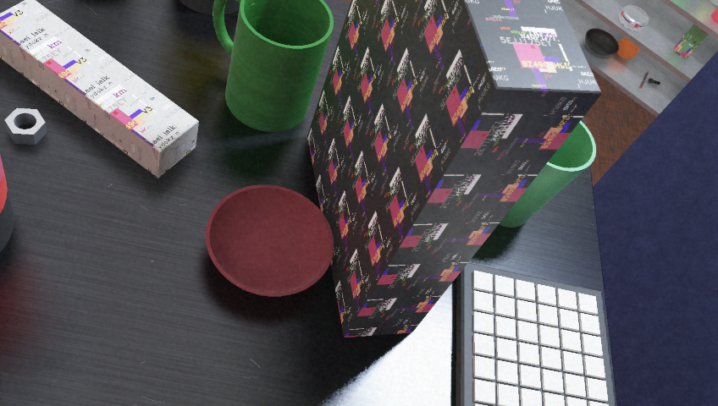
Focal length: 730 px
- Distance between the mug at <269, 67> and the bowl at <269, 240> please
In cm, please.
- 13.9 cm
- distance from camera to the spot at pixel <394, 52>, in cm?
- 44.8 cm
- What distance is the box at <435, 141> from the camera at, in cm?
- 39.2 cm
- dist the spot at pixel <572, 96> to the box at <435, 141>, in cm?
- 7.8 cm
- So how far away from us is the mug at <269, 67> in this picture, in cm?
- 58.3 cm
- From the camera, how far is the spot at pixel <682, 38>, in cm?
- 218.0 cm
